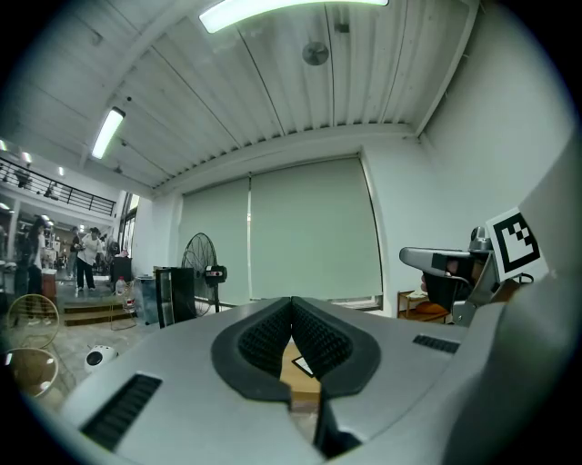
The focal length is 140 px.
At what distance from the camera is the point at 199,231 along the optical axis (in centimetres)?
240.2

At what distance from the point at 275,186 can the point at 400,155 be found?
2005mm

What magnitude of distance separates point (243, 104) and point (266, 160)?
91.2cm

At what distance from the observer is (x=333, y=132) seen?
177.3 centimetres

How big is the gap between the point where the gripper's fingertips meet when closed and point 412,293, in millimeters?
1729

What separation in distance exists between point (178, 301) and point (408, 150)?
4155 mm

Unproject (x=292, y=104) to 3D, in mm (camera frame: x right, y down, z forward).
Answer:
(18, -1618, 1440)

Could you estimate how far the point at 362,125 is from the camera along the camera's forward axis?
1.694 meters

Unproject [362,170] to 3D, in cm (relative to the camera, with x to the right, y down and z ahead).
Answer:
(110.2, -90.9, 190.5)

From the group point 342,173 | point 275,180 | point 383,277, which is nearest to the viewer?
point 383,277

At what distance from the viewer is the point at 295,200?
80.45 inches

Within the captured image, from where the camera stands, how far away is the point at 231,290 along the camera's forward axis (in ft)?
6.624

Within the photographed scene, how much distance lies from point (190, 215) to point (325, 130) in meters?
3.005

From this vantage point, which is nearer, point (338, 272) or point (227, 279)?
point (338, 272)

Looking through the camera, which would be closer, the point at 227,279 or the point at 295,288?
the point at 295,288

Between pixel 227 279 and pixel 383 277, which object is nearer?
pixel 383 277

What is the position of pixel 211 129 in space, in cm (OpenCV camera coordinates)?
(-118.5, -149.0, 163.0)

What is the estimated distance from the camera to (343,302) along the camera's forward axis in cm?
175.9

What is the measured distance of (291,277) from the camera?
1848 millimetres

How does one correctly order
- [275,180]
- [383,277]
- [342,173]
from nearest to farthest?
1. [383,277]
2. [342,173]
3. [275,180]

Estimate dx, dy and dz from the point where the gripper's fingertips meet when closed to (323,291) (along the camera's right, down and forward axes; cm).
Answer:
(42.2, 77.6, 161.3)

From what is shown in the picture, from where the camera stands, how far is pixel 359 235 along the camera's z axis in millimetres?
1752

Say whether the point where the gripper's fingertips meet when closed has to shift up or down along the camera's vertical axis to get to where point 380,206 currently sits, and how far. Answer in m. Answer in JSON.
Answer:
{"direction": "up", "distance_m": 0.335}

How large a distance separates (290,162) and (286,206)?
78.4cm

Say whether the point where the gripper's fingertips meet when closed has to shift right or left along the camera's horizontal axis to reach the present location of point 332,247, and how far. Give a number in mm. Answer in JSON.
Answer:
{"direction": "right", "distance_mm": 548}

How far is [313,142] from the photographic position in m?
1.833

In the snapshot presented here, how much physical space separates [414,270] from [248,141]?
300.8 centimetres
